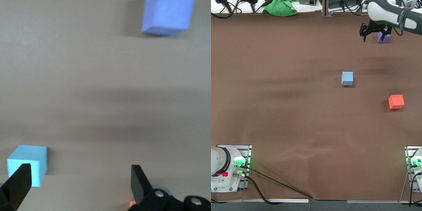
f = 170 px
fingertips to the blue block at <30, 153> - 22.1 centimetres.
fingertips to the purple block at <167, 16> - 26.1 centimetres.
